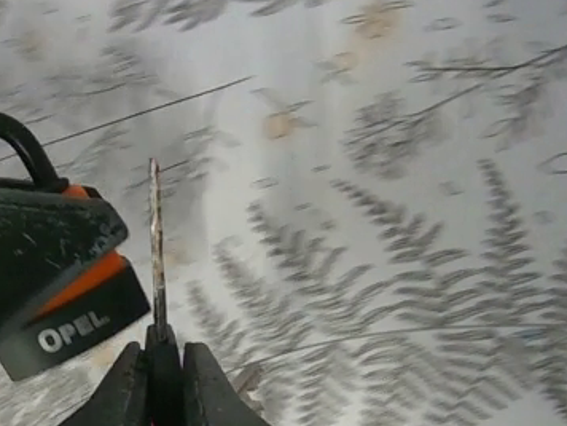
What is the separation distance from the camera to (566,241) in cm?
20.3

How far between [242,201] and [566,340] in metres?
0.10

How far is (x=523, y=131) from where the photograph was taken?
0.672 feet

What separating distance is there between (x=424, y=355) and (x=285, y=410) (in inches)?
2.02

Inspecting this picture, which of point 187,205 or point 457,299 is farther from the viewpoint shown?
point 187,205

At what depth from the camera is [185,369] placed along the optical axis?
0.422 ft

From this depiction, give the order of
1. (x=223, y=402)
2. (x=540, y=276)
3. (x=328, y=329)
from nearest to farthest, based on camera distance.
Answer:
1. (x=223, y=402)
2. (x=540, y=276)
3. (x=328, y=329)

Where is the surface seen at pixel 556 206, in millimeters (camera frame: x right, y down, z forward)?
(73, -1, 203)

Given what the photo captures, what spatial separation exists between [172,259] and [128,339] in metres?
0.04

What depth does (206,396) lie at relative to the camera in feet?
0.35

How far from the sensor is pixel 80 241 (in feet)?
0.58

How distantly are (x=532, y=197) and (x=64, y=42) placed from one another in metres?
0.17

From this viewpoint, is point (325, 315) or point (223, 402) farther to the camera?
point (325, 315)

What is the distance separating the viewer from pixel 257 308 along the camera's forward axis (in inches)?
9.29

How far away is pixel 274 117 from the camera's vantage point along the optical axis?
0.752 ft

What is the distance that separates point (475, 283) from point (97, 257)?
0.11 m

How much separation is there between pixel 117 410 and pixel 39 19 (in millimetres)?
203

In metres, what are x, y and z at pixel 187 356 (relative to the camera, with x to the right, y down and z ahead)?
(-0.019, 0.028, 0.132)

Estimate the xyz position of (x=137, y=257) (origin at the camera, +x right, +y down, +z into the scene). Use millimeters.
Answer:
(-54, 17, 251)

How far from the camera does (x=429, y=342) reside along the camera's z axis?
0.22 m

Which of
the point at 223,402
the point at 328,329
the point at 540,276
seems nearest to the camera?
the point at 223,402

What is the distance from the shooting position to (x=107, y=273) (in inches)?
7.42

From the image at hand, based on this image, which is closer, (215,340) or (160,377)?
(160,377)
